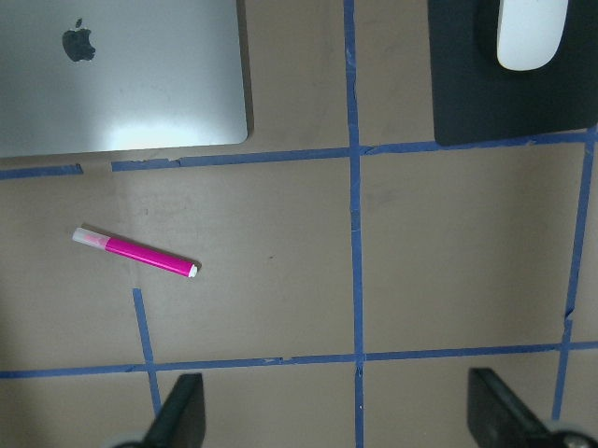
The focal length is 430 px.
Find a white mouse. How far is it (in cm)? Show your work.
Pixel: (530, 23)
Edge pixels: (497, 35), (561, 35)
Apparent size = 561 - 497 = 64 px
Physical size ≈ 5.8 cm
Depth = focal length × physical size / apparent size = 430 × 5.8 / 64 = 39.0 cm
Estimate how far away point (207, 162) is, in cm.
44.6
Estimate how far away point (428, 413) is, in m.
0.53
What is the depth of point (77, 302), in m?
0.49
